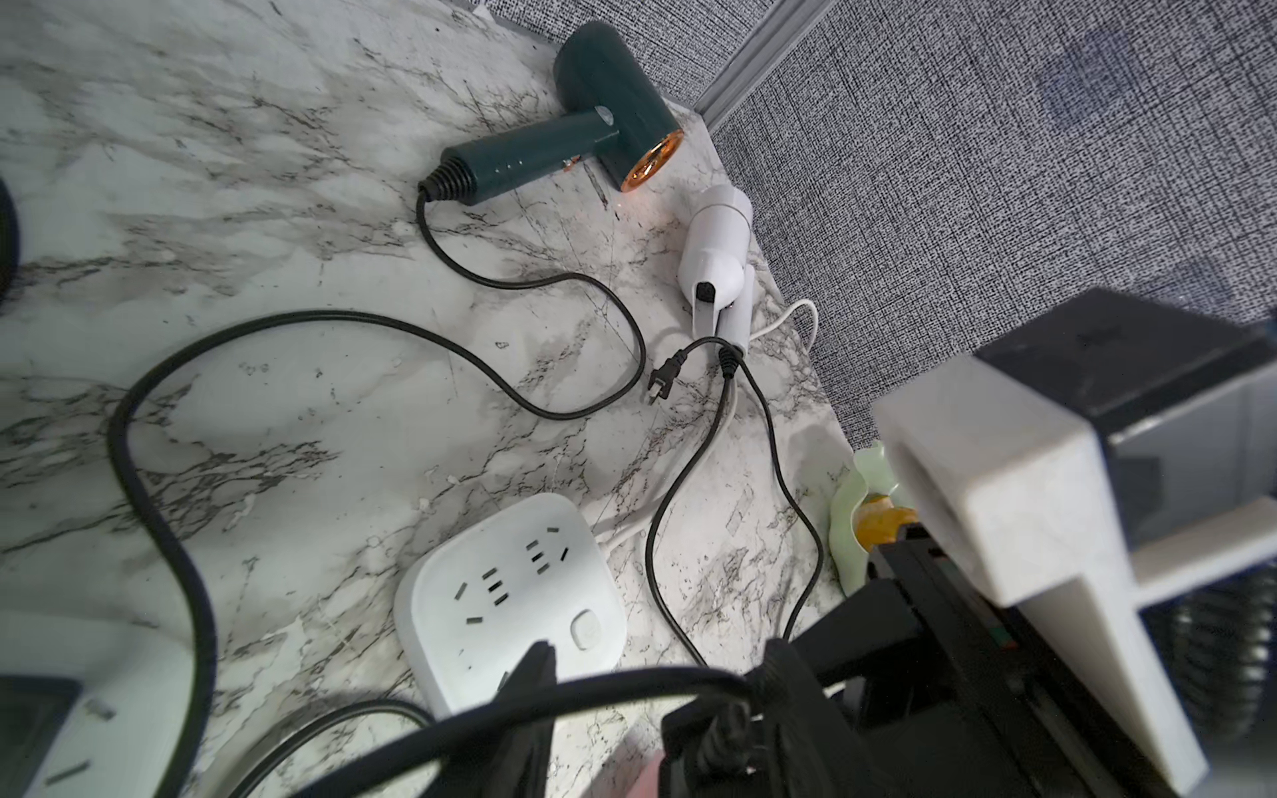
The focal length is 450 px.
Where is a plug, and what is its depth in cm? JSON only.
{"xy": [662, 378], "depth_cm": 35.5}
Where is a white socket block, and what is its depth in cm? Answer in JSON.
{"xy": [512, 586], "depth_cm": 21.0}
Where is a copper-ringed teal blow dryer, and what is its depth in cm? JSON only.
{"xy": [618, 123], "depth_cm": 37.5}
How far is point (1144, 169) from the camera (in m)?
0.428
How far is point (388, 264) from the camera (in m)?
0.250
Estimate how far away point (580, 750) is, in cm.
23.5
